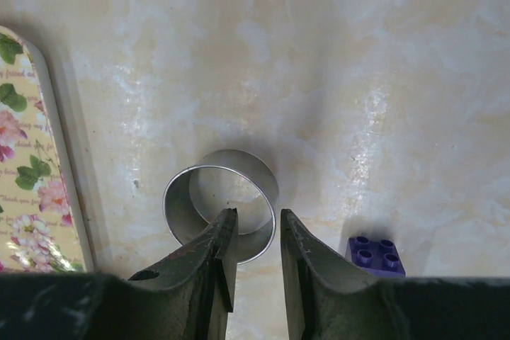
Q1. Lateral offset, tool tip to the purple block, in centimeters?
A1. right 7.1

